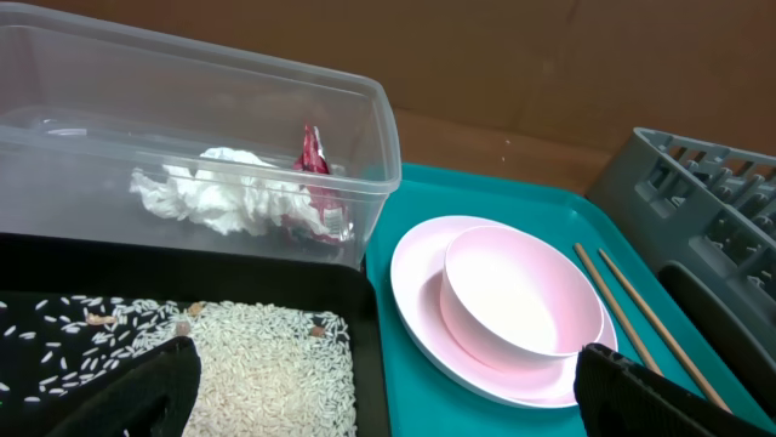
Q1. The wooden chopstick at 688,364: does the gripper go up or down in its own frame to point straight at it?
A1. You'd move down.

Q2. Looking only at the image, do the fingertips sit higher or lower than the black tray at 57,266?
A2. In the image, the fingertips appear lower than the black tray at 57,266.

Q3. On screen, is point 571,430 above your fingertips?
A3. No.

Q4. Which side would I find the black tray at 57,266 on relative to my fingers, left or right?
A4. Left, no doubt.

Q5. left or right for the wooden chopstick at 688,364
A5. For the wooden chopstick at 688,364, it's right.

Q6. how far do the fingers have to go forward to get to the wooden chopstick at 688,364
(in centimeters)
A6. Roughly 17 centimeters ahead of the tips.

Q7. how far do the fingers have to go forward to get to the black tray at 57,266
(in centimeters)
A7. Still 13 centimeters.

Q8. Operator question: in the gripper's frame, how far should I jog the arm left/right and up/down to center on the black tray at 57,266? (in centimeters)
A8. The gripper should go 20 centimeters to the left and 6 centimeters down.

